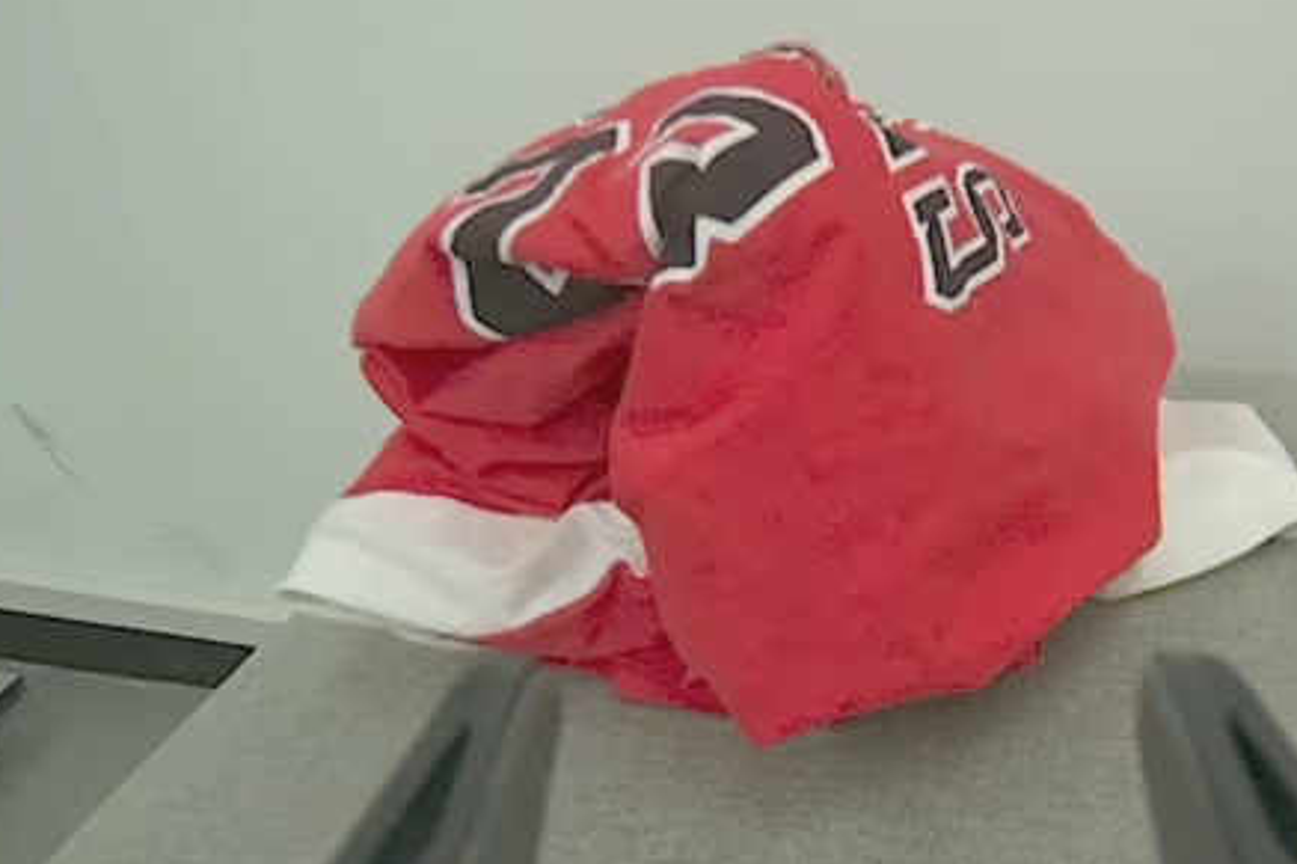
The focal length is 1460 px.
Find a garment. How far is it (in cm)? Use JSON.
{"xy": [764, 339], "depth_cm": 25.3}
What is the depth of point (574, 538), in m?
0.319
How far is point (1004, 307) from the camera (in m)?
0.289
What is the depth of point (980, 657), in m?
0.269
